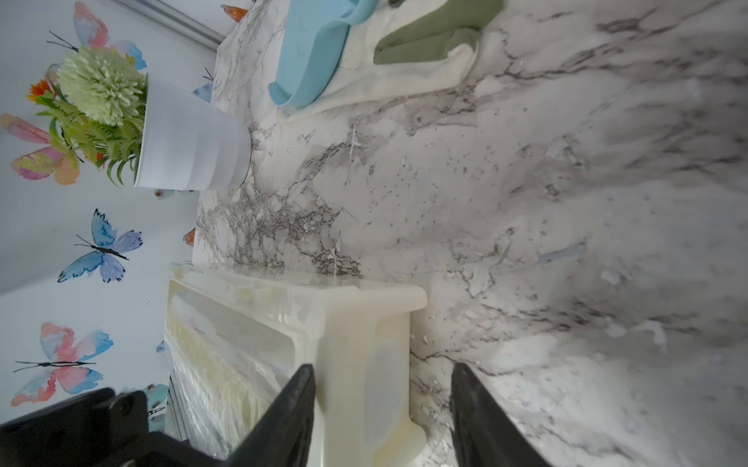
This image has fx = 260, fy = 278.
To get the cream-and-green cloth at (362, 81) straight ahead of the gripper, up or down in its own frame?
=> up
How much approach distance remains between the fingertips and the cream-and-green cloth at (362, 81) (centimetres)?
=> 15.6 centimetres
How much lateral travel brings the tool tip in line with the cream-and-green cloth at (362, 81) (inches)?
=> left: 0.5 inches
